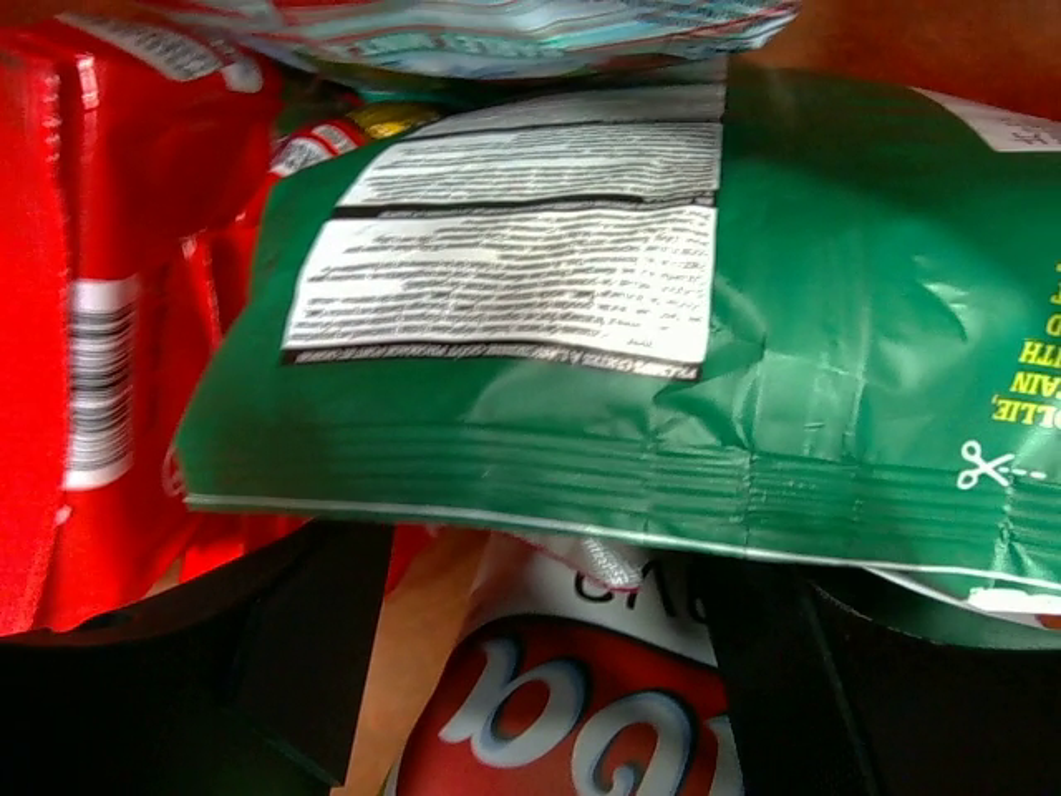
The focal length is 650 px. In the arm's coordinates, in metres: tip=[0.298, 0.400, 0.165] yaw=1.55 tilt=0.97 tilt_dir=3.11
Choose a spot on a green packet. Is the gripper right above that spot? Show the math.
Green packet: pixel (663, 382)
Where the gripper would land: (537, 486)
Gap right in the picture ≈ 0.015 m
Gap up in the picture ≈ 0.013 m
Picture right, in the arm's axes = (cos(yaw), sin(yaw)) = (cos(1.55), sin(1.55)) = (0.021, 1.000)
Picture up, in the arm's axes = (-sin(yaw), cos(yaw)) = (-1.000, 0.021)
Move = gap right * picture right + gap up * picture up = 0.015 * (0.021, 1.000) + 0.013 * (-1.000, 0.021) = (-0.013, 0.015) m
New position = tip + move = (0.298, 0.400) + (-0.013, 0.015) = (0.285, 0.415) m
Distance to move = sqrt((-0.013)^2 + 0.015^2) = 0.01985 m
Lined up (within 0.02 m)? 0.01985 < 0.02, so yes
